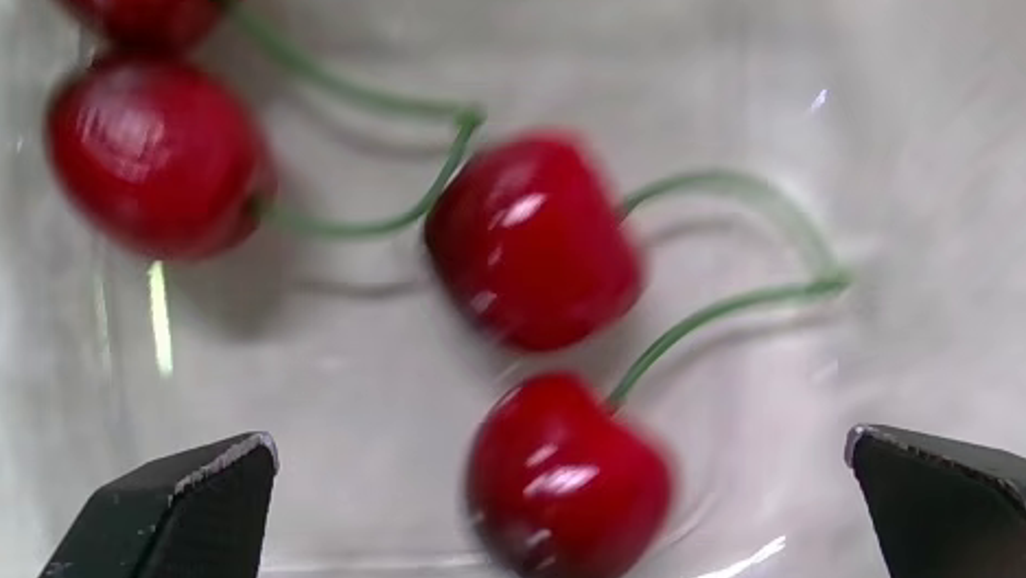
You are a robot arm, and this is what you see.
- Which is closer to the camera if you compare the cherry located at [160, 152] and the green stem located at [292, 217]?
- That would be the cherry.
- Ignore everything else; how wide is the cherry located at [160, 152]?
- Best guess: 24 millimeters.
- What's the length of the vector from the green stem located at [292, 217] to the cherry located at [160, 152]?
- Somewhere around 28 millimeters.
